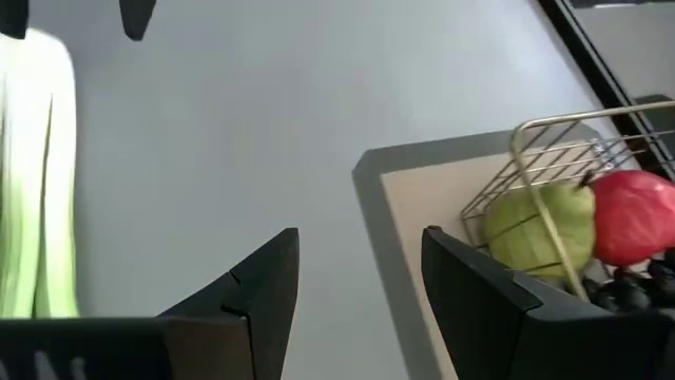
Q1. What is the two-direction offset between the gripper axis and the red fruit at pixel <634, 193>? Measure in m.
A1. The in-plane displacement from the gripper axis to the red fruit at pixel <634, 193> amounts to 0.223 meters to the right and 0.041 meters down.

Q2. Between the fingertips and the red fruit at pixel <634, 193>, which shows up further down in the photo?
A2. In the photo, the fingertips appear further down.

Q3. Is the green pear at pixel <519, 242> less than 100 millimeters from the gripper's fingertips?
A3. No.

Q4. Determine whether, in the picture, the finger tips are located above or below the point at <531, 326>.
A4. The finger tips appear above the point at <531, 326> in the picture.

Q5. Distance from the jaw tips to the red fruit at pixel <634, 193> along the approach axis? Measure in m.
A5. 0.153 meters ahead.

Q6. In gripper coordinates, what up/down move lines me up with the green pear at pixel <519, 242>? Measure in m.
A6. The gripper's vertical error to the green pear at pixel <519, 242>, expressed in its own frame, is 0.075 meters down.

